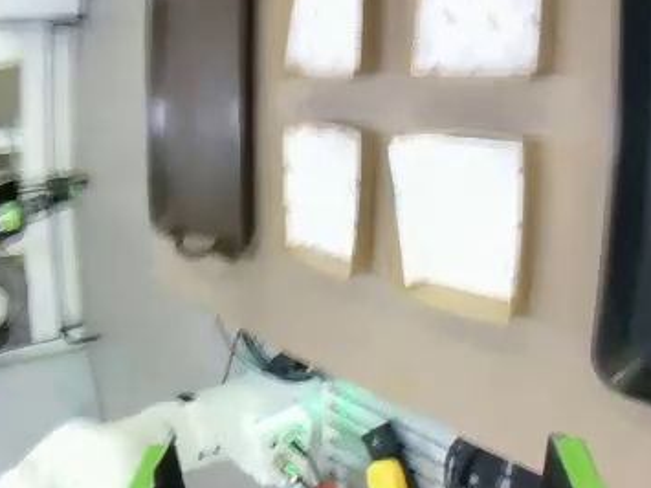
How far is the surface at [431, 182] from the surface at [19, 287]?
Around 13.5 feet.
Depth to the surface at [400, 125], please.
Around 2.0 feet.
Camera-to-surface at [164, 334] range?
Around 10.8 feet.
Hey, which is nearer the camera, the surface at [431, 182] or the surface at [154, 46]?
The surface at [431, 182].
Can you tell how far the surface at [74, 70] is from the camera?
Around 13.2 feet.
